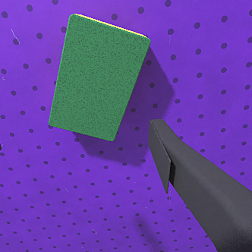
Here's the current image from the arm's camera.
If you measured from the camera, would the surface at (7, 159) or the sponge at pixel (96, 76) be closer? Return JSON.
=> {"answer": "sponge at pixel (96, 76)"}
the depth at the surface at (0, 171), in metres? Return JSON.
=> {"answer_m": 0.237}
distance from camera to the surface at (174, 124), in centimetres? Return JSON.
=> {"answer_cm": 21.9}
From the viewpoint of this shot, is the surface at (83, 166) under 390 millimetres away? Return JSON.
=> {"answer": true}
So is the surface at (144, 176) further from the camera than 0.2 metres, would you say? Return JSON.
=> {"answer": true}
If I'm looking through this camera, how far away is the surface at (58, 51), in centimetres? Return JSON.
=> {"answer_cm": 17.0}
